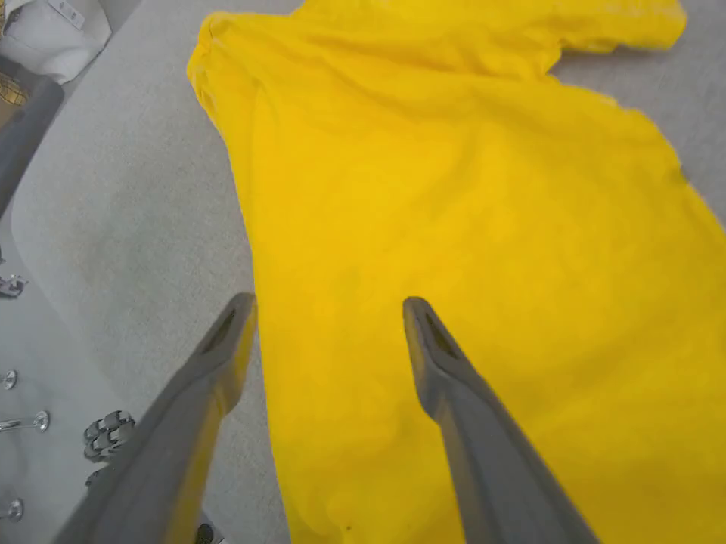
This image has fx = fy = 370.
the spot at pixel column 532, row 149 or the spot at pixel column 464, row 384 in front	The spot at pixel column 464, row 384
the spot at pixel column 593, row 273 depth from viewpoint	0.170 meters
viewer distance to the spot at pixel column 388, row 232	0.203 meters
